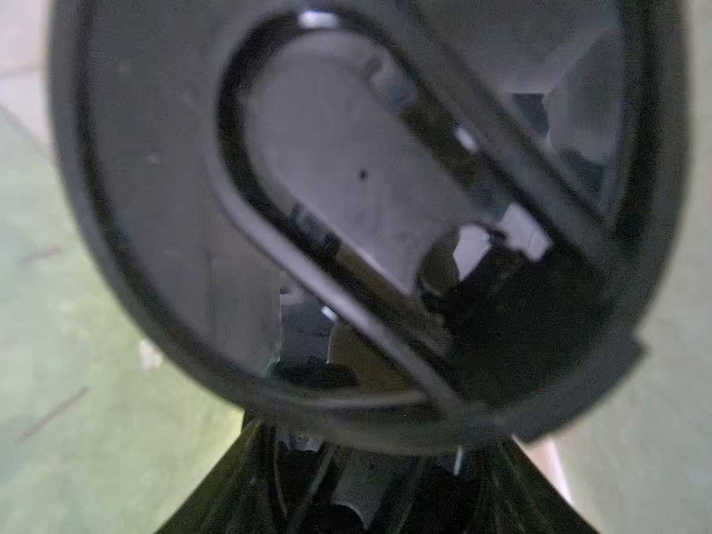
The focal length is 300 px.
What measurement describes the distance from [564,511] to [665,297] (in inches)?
9.10

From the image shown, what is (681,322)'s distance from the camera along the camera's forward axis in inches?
7.96

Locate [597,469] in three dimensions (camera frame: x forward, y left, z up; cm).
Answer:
(24.4, -20.4, -16.0)

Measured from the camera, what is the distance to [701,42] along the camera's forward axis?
154 millimetres

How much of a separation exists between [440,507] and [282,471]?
1.61 inches

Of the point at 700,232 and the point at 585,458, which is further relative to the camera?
the point at 585,458

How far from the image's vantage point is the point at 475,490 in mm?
66

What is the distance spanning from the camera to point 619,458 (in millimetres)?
239

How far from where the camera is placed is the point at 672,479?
0.791 feet

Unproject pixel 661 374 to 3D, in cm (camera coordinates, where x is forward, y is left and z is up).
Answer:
(21.5, -23.2, -7.7)

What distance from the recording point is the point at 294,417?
0.249 ft

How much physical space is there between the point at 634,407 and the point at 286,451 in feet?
0.929

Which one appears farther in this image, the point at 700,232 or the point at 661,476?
the point at 661,476

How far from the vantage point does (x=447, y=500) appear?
6.8cm

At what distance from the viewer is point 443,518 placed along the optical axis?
0.245 ft

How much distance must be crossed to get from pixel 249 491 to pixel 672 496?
37.4 centimetres

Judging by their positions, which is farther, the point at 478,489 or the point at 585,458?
the point at 585,458

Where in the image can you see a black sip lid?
[349, 208]
